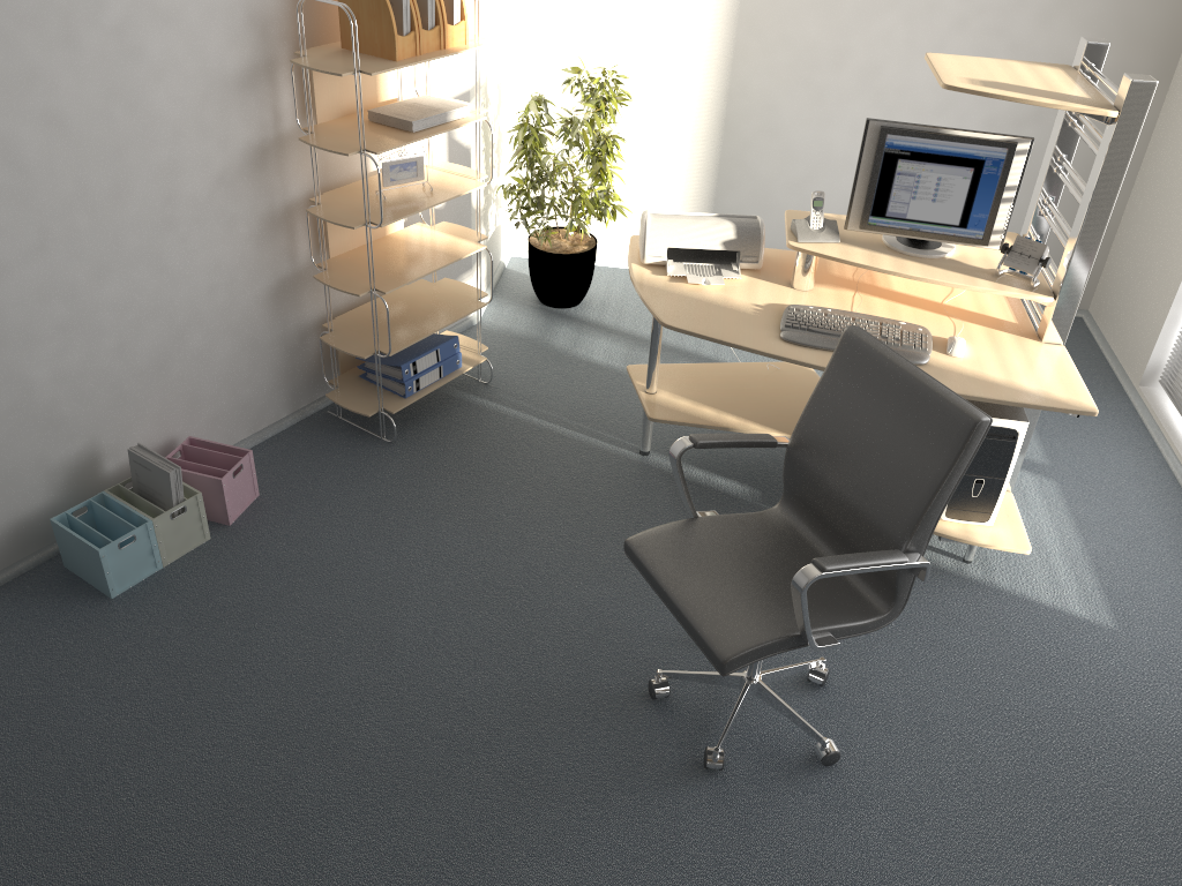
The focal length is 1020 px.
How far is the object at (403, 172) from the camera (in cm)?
364.7
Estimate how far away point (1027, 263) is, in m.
3.249
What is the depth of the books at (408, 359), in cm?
406.4
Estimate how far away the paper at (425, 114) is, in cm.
361.9
